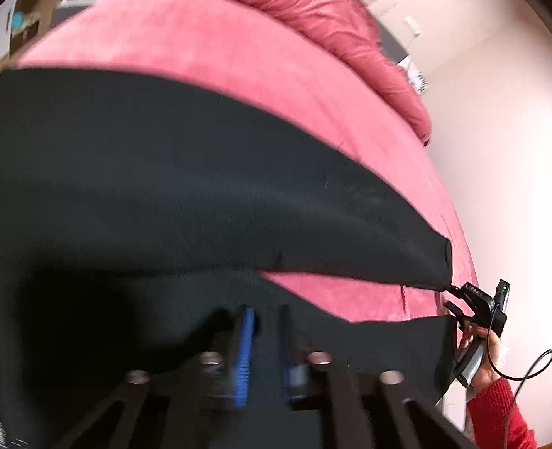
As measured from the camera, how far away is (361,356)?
200 millimetres

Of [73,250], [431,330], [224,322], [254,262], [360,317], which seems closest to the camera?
[73,250]

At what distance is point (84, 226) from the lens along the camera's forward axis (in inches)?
4.21

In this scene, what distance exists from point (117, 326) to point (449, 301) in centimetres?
57.4

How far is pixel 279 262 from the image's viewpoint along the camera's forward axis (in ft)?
0.59

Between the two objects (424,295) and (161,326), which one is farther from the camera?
(424,295)

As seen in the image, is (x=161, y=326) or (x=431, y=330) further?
(x=431, y=330)

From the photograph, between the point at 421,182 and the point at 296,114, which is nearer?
the point at 296,114

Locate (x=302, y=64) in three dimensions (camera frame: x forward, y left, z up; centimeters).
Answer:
(49.9, -7.1, 40.4)

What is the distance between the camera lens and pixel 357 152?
0.41 m

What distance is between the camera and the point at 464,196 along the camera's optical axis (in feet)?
4.82

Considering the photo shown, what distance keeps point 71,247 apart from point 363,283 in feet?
0.89

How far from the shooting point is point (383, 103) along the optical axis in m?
0.97

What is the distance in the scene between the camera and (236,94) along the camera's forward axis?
271 millimetres

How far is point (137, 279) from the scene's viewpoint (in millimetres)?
123

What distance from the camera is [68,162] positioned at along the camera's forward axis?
0.11 meters

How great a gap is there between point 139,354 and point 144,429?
8.2 cm

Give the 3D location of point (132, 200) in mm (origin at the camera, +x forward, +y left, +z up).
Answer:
(129, 89, 17)

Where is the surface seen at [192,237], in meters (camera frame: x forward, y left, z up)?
(0.145, 0.053, -0.008)

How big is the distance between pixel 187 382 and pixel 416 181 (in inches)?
30.24

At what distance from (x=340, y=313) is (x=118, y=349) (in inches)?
7.45

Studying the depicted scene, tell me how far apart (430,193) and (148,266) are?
2.866 feet

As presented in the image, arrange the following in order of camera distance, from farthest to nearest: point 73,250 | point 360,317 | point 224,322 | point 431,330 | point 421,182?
point 421,182 > point 431,330 > point 360,317 > point 224,322 > point 73,250
